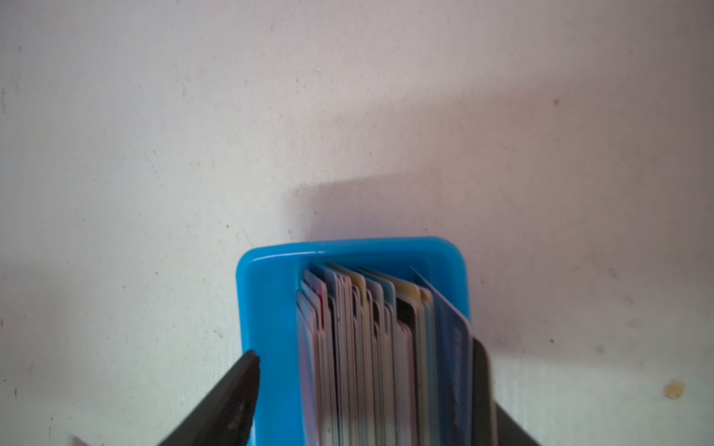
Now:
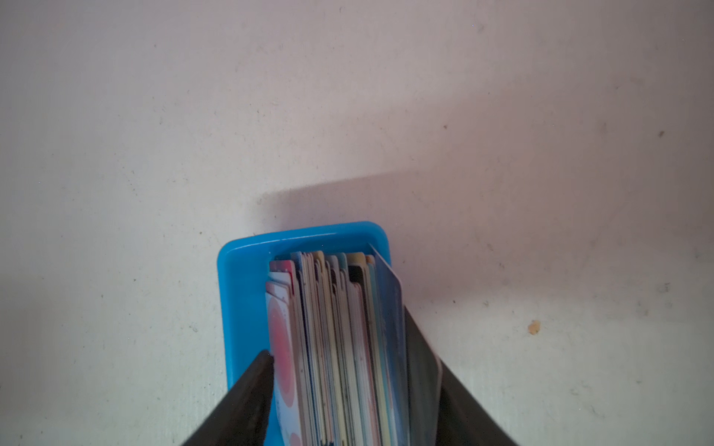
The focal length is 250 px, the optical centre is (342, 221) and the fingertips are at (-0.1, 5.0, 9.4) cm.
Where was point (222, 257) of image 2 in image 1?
[242, 267]
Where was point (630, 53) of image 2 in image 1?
out of view
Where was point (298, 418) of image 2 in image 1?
out of view
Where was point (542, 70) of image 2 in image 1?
out of view
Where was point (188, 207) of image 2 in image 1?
[214, 195]
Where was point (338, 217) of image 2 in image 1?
[395, 219]
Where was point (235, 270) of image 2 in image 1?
[257, 281]
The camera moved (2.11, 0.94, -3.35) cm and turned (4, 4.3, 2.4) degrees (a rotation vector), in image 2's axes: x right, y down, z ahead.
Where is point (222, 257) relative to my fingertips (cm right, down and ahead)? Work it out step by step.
In image 1: (242, 267)
Lens distortion: small
With the camera's turn undone = (242, 267) rotated by (-4, -4.3, -2.4) degrees = (220, 292)
Disparity in y = 292 - 257 = 35 px
Pixels from centre = 292 - 221 = 71 px
Depth = (focal length × move down - pixels from centre × move ahead) / disparity = (250 × 0.94 - 71 × (-3.35)) / 35 = (235 - (-237.85)) / 35 = 472.85 / 35 = 13.5 cm
Right of the camera ≈ -6.4 cm
Down from the camera ≈ 1.8 cm
Offset = (right, down, depth) - fingertips = (-6.4, 1.8, 13.5) - (-0.1, 5.0, 9.4) = (-6.3, -3.2, 4.1) cm
Is that point where the fingertips would close? no
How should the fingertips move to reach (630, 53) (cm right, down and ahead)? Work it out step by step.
In image 1: out of view, so can't triangulate
Depth ≈ 13.7 cm
Right of the camera ≈ 15.8 cm
Down from the camera ≈ -8.6 cm
Offset = (right, down, depth) - fingertips = (15.8, -8.6, 13.7) - (-0.1, 5.0, 9.4) = (15.9, -13.6, 4.3) cm
Is that point where the fingertips would close? no
